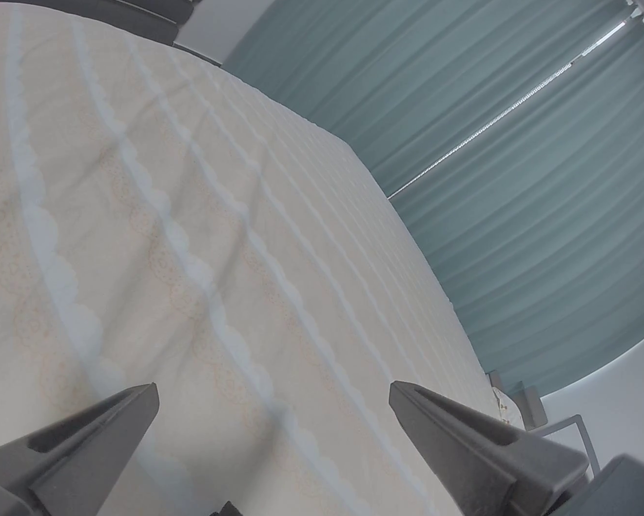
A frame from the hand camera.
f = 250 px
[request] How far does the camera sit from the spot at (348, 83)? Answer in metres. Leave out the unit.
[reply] 1.34
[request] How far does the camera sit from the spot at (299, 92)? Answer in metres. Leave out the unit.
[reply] 1.46
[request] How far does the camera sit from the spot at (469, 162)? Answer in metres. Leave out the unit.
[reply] 1.25
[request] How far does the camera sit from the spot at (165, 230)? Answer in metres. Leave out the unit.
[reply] 0.14
